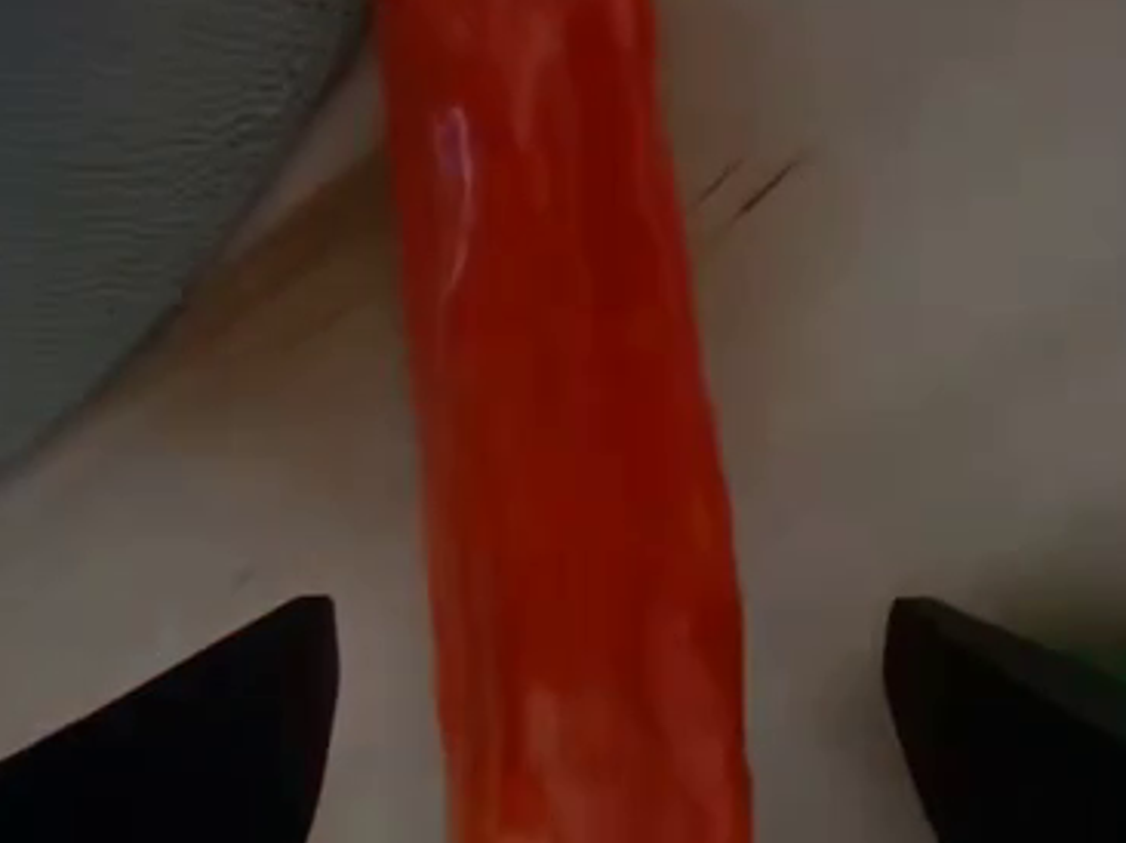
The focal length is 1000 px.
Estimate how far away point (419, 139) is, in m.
0.089
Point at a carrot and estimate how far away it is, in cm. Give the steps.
Location: (573, 496)
Edge pixels: (422, 475), (719, 447)
Size in pixels = √((719 - 422)² + (475 - 447)²) = 298 px
Physical size ≈ 3.1 cm
Depth = focal length × physical size / size in pixels = 1000 × 3.1 / 298 = 10.4 cm
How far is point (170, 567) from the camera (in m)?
0.131
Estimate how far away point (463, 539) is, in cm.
10.1
